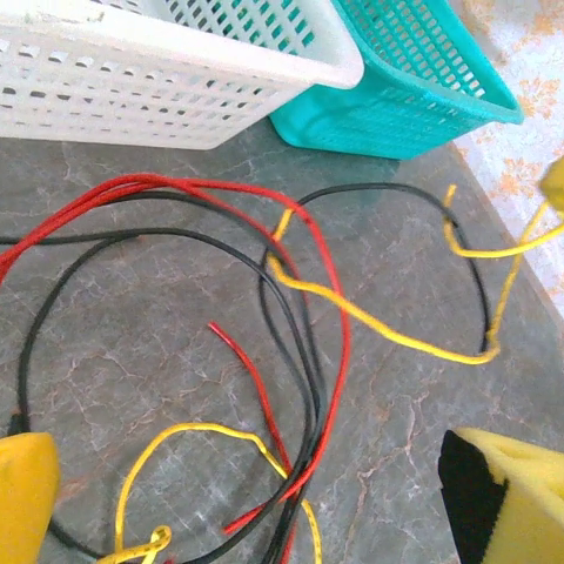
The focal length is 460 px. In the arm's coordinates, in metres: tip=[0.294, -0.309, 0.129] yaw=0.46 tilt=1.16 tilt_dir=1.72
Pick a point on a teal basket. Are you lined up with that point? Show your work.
Teal basket: at (430, 88)
Spot straight below the gripper: (74, 521)
Gap right in the image ~ 0.146 m
Gap up in the image ~ 0.252 m
Image right, in the arm's axes = (cos(yaw), sin(yaw)) = (cos(0.46), sin(0.46)) = (0.896, 0.444)
Image up, in the arm's axes = (-sin(yaw), cos(yaw)) = (-0.444, 0.896)
Move = gap right * image right + gap up * image up = 0.146 * (0.896, 0.444) + 0.252 * (-0.444, 0.896) = (0.019, 0.291) m
New position = tip + move = (0.294, -0.309) + (0.019, 0.291) = (0.313, -0.018) m
Length of the move = sqrt(0.019**2 + 0.291**2) = 0.292 m
Lined up (within 0.02 m)? 0.292 >= 0.02, so no
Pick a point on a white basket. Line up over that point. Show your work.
White basket: at (99, 71)
Spot straight below the gripper: (74, 521)
Gap right in the image ~ -0.045 m (as if seen from straight overhead; perspective puts the point's pixel right of the landing spot)
Gap up in the image ~ 0.150 m
Image right, in the arm's axes = (cos(yaw), sin(yaw)) = (cos(0.46), sin(0.46)) = (0.896, 0.444)
Image up, in the arm's axes = (-sin(yaw), cos(yaw)) = (-0.444, 0.896)
Move = gap right * image right + gap up * image up = -0.045 * (0.896, 0.444) + 0.150 * (-0.444, 0.896) = (-0.107, 0.114) m
New position = tip + move = (0.294, -0.309) + (-0.107, 0.114) = (0.187, -0.195) m
Length of the move = sqrt((-0.107)**2 + 0.114**2) = 0.156 m
Lined up before moving (within 0.02 m)? 0.156 >= 0.02, so no
